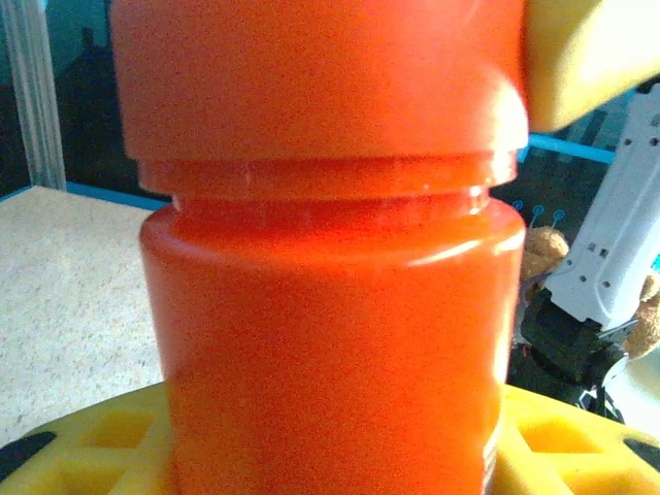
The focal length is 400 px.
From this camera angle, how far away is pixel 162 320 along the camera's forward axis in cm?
5.3

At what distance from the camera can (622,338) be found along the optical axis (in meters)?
0.370

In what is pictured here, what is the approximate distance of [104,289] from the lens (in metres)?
0.484

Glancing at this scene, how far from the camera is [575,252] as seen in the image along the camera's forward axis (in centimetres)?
35.3

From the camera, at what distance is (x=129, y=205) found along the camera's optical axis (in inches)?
26.56

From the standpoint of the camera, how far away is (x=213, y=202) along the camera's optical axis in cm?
4.9

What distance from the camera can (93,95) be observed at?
64.7cm

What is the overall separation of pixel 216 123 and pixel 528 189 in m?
0.701

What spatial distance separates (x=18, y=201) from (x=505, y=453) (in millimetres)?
766

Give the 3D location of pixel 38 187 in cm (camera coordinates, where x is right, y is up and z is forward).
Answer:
(-49.1, 10.1, 67.0)

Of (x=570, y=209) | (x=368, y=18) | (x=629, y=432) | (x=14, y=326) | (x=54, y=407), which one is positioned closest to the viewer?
(x=368, y=18)

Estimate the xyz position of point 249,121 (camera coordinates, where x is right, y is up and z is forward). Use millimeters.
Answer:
(-8, 13, 42)

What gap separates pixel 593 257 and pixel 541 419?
33.1 cm

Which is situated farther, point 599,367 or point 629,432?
point 599,367

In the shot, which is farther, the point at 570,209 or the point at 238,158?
the point at 570,209

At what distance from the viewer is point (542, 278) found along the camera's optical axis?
0.579m

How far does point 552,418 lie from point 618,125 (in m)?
0.696

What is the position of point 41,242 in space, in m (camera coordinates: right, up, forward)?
(-0.391, 0.005, 0.539)

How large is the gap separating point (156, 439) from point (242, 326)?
0.031 meters

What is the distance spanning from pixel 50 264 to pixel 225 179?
22.59 inches

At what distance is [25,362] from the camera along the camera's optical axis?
0.373m

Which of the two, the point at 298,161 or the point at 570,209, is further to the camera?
the point at 570,209

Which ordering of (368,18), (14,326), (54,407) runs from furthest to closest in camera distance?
1. (14,326)
2. (54,407)
3. (368,18)
